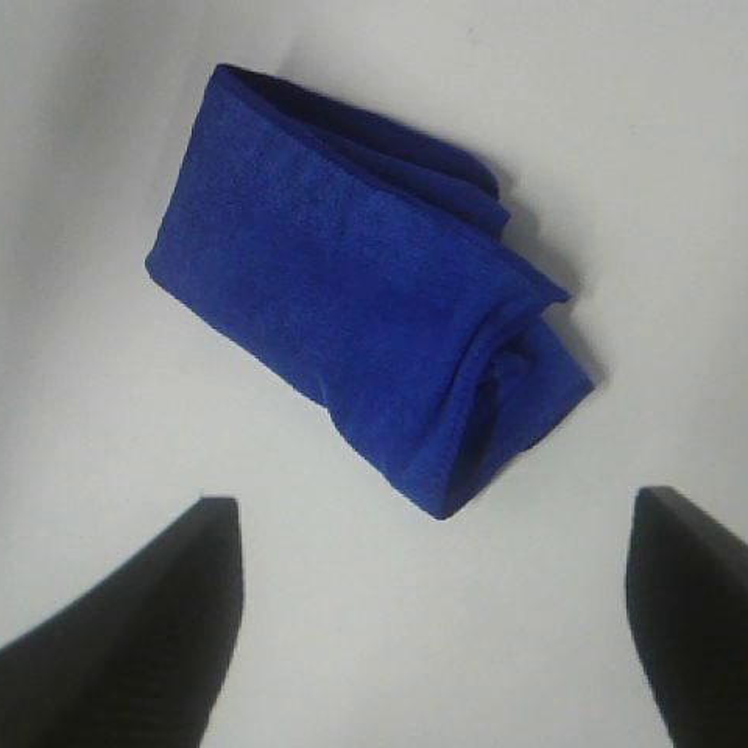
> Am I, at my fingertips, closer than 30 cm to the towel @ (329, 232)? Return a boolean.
true
